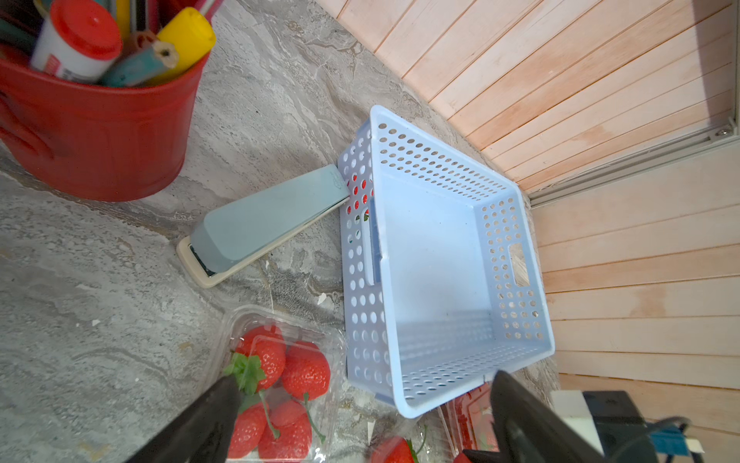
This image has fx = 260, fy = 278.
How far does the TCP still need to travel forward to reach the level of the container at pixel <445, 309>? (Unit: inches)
That'd be 9 in.
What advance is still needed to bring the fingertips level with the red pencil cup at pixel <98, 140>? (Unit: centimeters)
Estimated 6 cm.
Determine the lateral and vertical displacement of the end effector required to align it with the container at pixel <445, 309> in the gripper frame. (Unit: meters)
You'd move 0.12 m to the right and 0.17 m down.
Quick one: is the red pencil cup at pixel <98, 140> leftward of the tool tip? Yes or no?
yes
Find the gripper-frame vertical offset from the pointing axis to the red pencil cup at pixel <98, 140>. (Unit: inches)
It's 3 in up.
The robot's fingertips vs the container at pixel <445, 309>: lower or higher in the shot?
In the shot, the robot's fingertips appear lower than the container at pixel <445, 309>.
